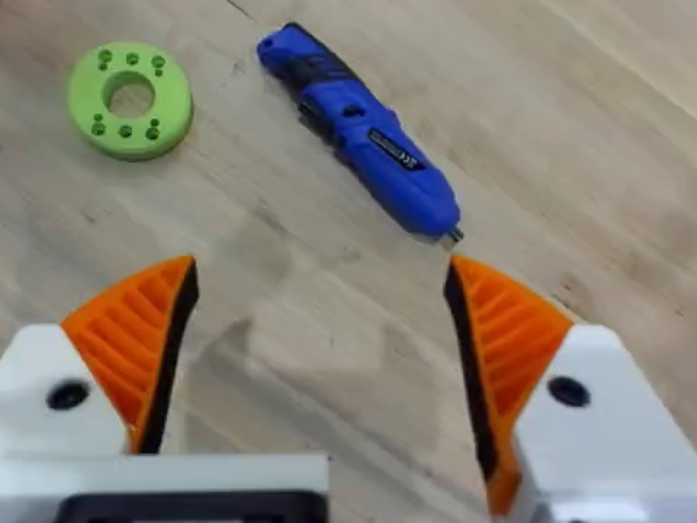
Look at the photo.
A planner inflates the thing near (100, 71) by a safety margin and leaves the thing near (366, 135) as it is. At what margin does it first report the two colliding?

about 0.057 meters

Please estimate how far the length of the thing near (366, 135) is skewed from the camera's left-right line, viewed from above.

about 50 degrees

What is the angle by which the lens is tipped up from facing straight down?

about 15 degrees

